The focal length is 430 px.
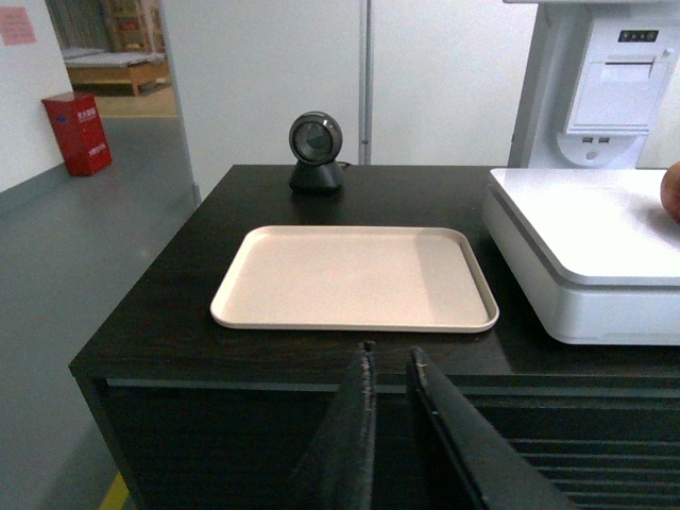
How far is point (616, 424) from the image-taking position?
0.401m

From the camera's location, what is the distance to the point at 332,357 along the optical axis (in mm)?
404

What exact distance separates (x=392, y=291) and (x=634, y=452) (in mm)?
289

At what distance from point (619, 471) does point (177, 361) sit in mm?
455

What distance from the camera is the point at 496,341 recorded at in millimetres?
417

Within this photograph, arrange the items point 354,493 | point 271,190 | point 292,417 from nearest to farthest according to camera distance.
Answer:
1. point 354,493
2. point 292,417
3. point 271,190

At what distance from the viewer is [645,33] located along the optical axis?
0.542m

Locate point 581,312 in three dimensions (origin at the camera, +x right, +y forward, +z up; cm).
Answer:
(20.4, 37.2, -4.1)

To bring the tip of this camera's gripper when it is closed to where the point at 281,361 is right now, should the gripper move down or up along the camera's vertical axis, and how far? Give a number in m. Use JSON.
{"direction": "down", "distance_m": 0.067}

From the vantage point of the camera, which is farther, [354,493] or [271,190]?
[271,190]

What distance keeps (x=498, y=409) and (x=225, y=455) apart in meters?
0.275

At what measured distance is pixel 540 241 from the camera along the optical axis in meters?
0.415

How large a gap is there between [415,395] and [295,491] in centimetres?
3.7

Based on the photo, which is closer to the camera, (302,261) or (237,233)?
(302,261)

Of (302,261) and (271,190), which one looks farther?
(271,190)

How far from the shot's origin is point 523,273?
456mm

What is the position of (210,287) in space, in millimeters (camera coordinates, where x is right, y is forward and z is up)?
(-163, 505, -25)

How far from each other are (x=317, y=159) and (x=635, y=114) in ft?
1.570

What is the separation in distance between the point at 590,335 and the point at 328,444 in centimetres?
38.1

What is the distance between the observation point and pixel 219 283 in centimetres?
51.2

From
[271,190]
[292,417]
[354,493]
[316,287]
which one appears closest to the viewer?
[354,493]

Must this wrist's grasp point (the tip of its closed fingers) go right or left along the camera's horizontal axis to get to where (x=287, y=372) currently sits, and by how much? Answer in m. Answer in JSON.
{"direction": "left", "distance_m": 0.065}

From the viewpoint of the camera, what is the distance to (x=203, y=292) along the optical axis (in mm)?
493

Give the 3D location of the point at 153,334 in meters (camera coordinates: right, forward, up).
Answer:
(-0.198, 0.431, -0.069)

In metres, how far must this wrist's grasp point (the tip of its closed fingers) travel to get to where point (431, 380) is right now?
0.017

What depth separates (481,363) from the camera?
0.391 metres

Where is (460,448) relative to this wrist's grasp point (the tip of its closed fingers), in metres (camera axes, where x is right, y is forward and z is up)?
(0.009, -0.032, -0.007)
